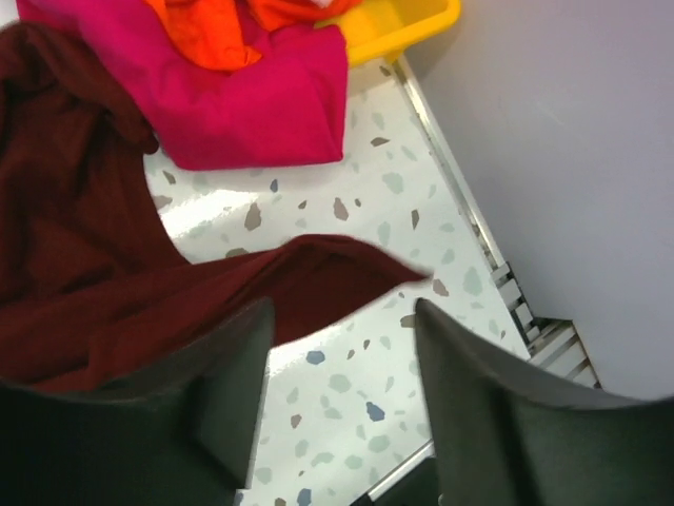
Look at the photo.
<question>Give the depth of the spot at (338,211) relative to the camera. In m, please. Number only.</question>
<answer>0.359</answer>
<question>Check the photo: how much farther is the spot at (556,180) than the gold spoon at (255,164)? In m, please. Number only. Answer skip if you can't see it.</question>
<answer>skip</answer>
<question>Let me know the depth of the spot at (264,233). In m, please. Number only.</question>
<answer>0.337</answer>
